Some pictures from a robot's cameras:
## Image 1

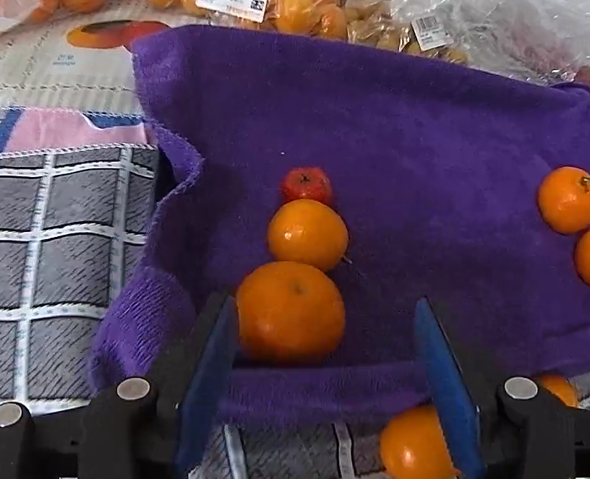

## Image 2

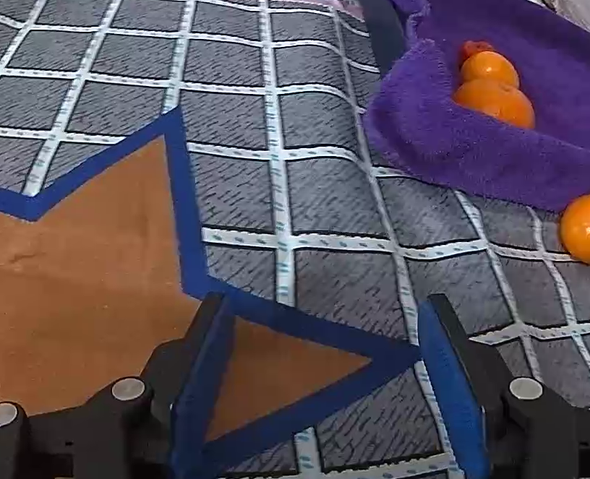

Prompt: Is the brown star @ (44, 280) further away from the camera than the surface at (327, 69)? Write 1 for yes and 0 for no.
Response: 0

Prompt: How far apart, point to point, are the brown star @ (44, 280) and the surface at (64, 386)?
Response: My estimate is 0.032 metres.

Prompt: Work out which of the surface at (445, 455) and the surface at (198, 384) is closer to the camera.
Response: The surface at (198, 384).

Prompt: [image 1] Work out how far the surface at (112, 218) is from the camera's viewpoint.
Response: Its depth is about 0.191 metres.

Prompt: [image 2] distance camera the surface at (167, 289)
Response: Around 0.125 metres.

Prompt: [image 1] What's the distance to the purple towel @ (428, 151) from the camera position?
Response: Maybe 0.266 metres.

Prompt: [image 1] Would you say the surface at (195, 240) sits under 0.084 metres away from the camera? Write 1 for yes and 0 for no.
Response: 0

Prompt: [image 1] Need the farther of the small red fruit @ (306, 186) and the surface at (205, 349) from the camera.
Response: The small red fruit @ (306, 186) is the farther one.

